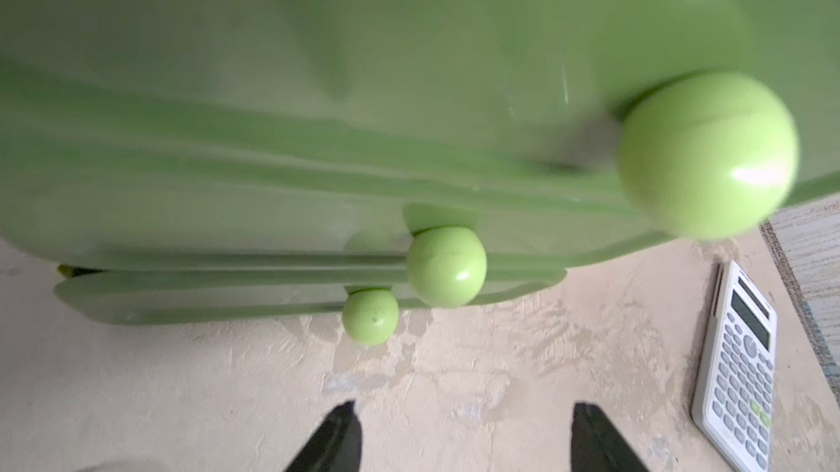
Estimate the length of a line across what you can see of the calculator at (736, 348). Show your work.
Real span ≈ 17.0 cm
Opposite edges: (728, 461), (743, 272)
Span in pixels = √((743 − 728)² + (461 − 272)²) = 190 px
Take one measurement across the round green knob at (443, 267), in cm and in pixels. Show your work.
Real span ≈ 2.3 cm
Opposite edges: (406, 267), (486, 267)
Span in pixels = 486 − 406 = 80 px
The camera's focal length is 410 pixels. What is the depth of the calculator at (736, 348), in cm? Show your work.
Distance = focal length × real span ÷ span in pixels = 410 × 17.0 ÷ 190 = 36.7 cm
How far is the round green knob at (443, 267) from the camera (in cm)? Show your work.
Distance = focal length × real span ÷ span in pixels = 410 × 2.3 ÷ 80 = 11.8 cm
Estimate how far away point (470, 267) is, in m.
0.115
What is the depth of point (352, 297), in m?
0.167
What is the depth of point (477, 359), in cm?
23.7
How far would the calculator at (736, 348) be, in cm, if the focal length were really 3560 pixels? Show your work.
Distance = focal length × real span ÷ span in pixels = 3560 × 17.0 ÷ 190 = 318.5 cm
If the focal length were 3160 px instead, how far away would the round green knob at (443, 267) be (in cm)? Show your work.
Distance = focal length × real span ÷ span in pixels = 3160 × 2.3 ÷ 80 = 90.8 cm
